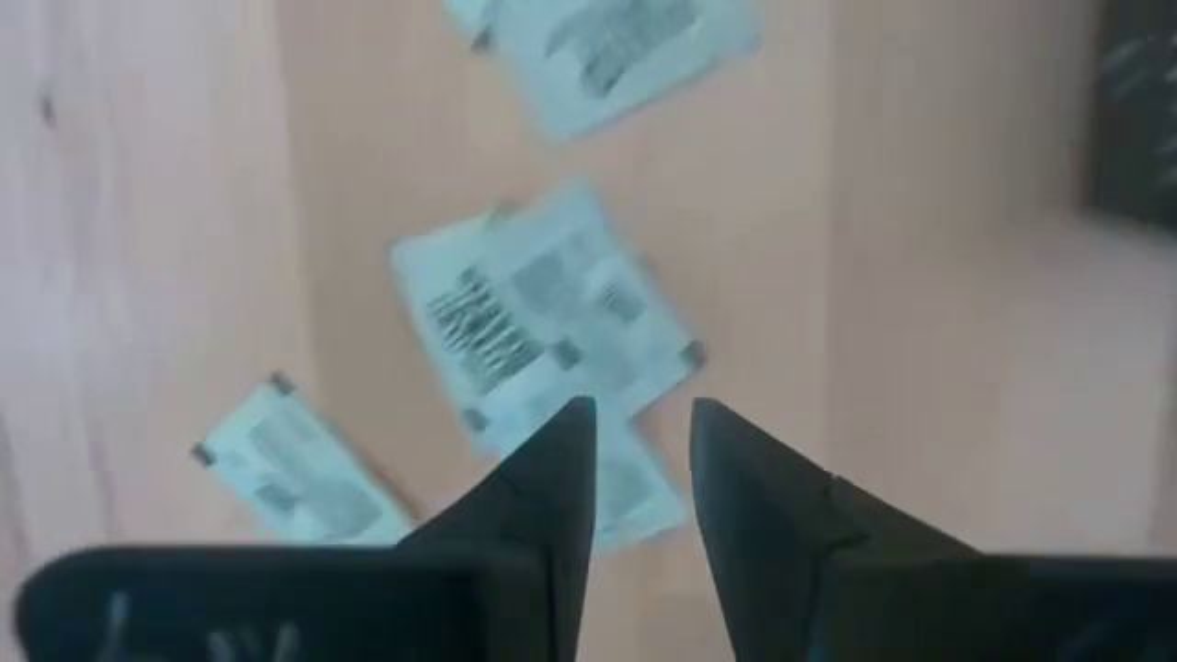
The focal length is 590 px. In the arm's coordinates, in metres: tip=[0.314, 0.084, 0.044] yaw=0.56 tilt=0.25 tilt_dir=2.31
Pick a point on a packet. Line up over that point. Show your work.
Packet: pixel (548, 326)
Going straight down, the gripper lands at: (634, 376)
Offset right in the image ≈ -0.023 m
Offset up in the image ≈ 0.013 m
Image right, in the arm's axes = (cos(yaw), sin(yaw)) = (cos(0.56), sin(0.56)) = (0.847, 0.531)
Image up, in the arm's axes = (-sin(yaw), cos(yaw)) = (-0.531, 0.847)
Move = offset right × image right + offset up × image up = -0.023 × (0.847, 0.531) + 0.013 × (-0.531, 0.847) = (-0.026, -0.001) m
Goal = tip + move = (0.314, 0.084) + (-0.026, -0.001) = (0.288, 0.083) m
Distance to move = √((-0.026)² + (-0.001)²) = 0.026 m
Lined up already (within 0.02 m)? 0.026 ≥ 0.02, so no
